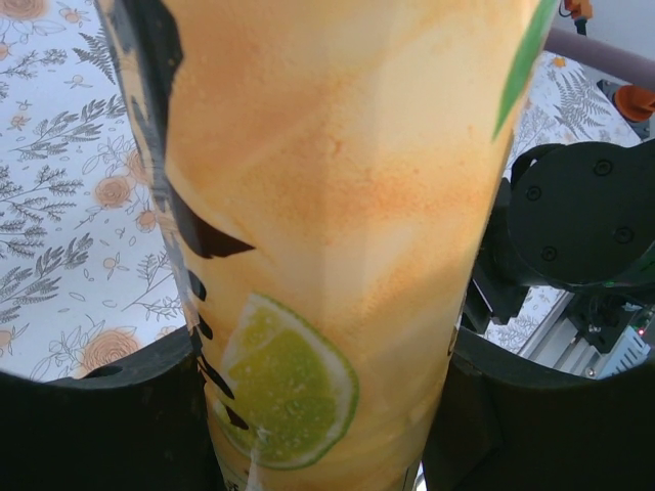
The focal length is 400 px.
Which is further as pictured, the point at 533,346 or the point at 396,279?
the point at 533,346

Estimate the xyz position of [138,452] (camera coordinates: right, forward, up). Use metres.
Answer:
(-0.029, 0.061, -0.032)

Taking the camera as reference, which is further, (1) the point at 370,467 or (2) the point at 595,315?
(2) the point at 595,315

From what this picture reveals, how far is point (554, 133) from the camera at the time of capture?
0.552 m

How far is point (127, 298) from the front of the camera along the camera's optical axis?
13.06 inches

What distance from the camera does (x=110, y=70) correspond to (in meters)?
0.379

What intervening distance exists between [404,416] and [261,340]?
1.42 inches

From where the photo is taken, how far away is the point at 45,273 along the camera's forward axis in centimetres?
31.8

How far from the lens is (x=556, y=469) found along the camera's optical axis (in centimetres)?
5.2

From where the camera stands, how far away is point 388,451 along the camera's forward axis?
84 mm

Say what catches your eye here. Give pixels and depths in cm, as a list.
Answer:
- yellow-orange juice bottle [337,205]: 5.3 cm

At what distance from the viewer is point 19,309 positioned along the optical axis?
306mm

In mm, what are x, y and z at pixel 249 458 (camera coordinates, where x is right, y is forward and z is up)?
(-16, 85, -45)

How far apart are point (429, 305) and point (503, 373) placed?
0.021 metres

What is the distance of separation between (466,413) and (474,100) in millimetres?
57

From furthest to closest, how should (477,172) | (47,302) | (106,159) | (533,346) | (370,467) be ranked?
(533,346)
(106,159)
(47,302)
(370,467)
(477,172)

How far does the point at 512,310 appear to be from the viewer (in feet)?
0.917

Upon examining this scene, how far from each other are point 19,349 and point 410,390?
0.335 m
